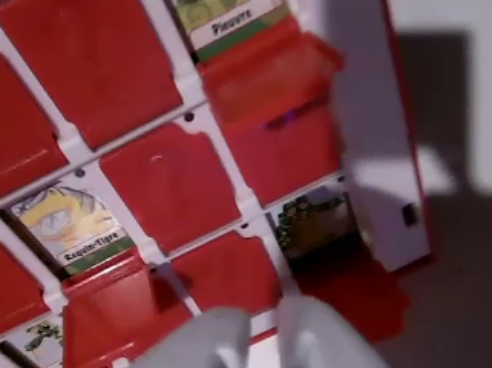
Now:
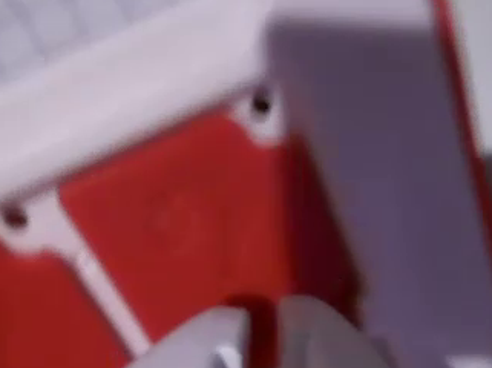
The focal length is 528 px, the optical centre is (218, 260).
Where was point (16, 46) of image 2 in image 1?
out of view
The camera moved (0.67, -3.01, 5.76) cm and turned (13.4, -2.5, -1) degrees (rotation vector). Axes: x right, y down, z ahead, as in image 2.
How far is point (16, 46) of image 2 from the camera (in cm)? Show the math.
Match in image 1: out of view, so can't triangulate
Estimated depth ≈ 5.4 cm
